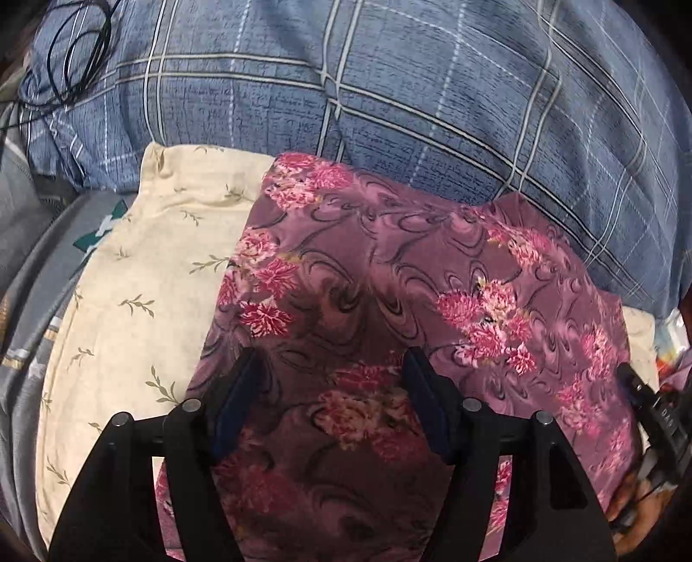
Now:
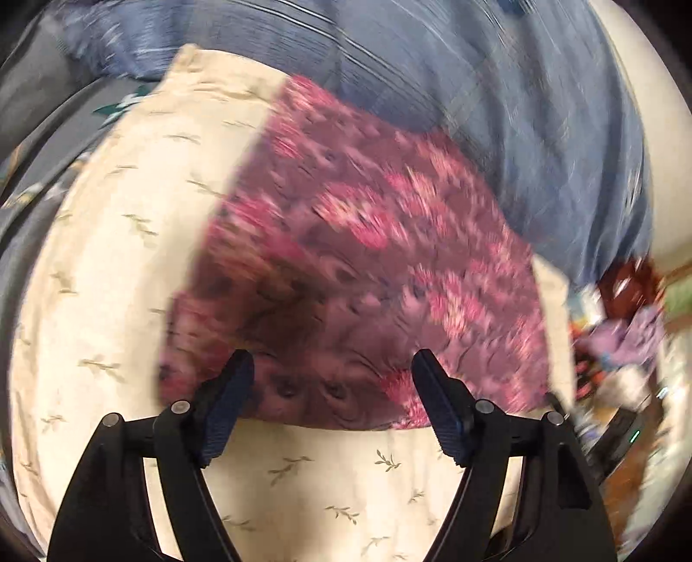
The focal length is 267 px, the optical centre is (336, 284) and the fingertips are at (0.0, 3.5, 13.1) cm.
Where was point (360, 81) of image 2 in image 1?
[378, 143]
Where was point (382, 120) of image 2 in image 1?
[423, 191]
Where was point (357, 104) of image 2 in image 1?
[381, 173]
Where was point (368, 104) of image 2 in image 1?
[399, 176]
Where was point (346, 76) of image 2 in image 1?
[355, 141]
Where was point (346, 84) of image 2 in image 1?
[359, 153]
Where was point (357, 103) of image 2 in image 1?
[381, 172]
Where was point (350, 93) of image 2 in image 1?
[368, 164]
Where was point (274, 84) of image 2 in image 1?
[259, 174]
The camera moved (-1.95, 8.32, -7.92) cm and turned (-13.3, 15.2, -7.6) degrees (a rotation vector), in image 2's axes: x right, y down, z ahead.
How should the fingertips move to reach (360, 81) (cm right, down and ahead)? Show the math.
Same point in image 1: (378, 143)
Lens distortion: too large to triangulate
Estimated depth ≈ 22.2 cm
Right of the camera ≈ 2.6 cm
Down from the camera ≈ -21.7 cm
Offset = (right, down, depth) - fingertips = (2.6, -21.7, 22.2) - (0.0, 3.5, 13.1) = (2.6, -25.2, 9.1) cm
Between the fingers? no
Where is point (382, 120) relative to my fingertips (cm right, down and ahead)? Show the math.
Same point in image 1: (423, 191)
Lens distortion: too large to triangulate
Estimated depth ≈ 26.1 cm
Right of the camera ≈ 5.4 cm
Down from the camera ≈ -18.9 cm
Offset = (right, down, depth) - fingertips = (5.4, -18.9, 26.1) - (0.0, 3.5, 13.1) = (5.4, -22.4, 13.0) cm
Between the fingers? no
